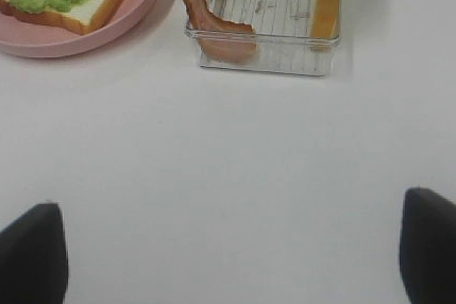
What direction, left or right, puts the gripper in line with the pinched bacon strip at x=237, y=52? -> Right.
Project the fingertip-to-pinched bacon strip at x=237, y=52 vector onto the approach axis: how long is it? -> Roughly 34.6 cm.
